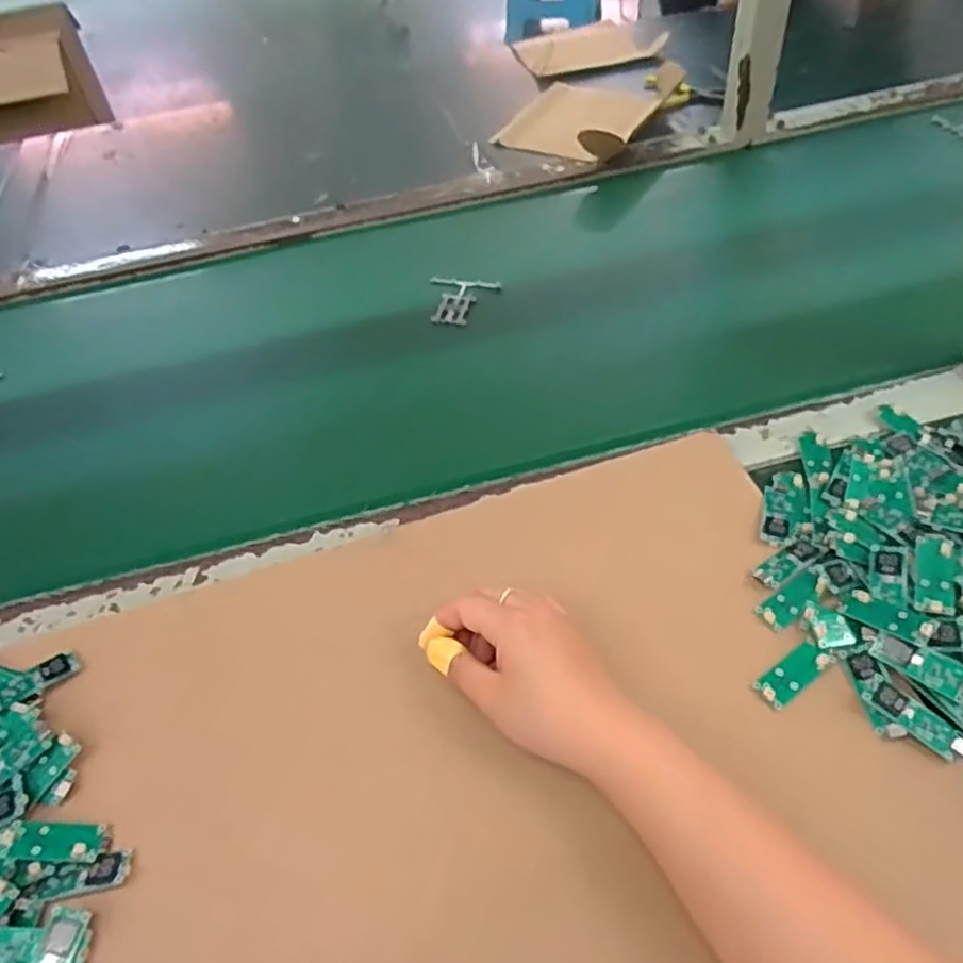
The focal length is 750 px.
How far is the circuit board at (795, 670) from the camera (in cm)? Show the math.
Endpoints: (763, 699), (822, 648)
Actual span ≈ 4.4 cm
Span in the image = √((822 − 763)² + (699 − 648)²) = 78 px
Depth = focal length × actual span / span in the image = 750 × 4.4 / 78 = 42.3 cm
